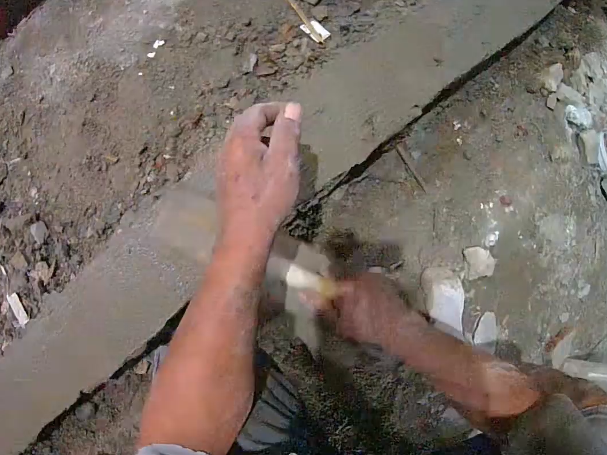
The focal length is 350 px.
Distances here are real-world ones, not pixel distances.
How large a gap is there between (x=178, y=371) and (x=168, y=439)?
6.6 cm

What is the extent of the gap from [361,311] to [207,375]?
0.188 m

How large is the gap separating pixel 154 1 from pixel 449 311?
82.7 centimetres

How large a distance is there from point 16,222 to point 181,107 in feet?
1.271

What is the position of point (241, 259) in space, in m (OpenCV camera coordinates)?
(-0.046, 0.024, 0.263)

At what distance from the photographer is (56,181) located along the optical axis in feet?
1.722

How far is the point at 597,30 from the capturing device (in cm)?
70.4

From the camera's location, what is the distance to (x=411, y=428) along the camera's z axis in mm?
301

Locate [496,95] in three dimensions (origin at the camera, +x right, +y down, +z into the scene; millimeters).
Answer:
(418, -287, 645)

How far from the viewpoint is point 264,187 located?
26.4 centimetres

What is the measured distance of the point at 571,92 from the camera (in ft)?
2.205

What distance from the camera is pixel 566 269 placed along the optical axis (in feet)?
2.409

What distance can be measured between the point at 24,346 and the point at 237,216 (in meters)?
0.616

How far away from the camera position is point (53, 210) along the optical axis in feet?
1.721

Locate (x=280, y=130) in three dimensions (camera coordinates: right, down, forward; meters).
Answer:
(-0.019, -0.080, 0.284)

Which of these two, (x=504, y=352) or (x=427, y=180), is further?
(x=504, y=352)

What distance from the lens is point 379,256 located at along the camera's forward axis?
0.650m

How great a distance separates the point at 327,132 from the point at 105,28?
1.547 ft

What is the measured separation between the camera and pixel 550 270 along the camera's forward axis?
0.723 m
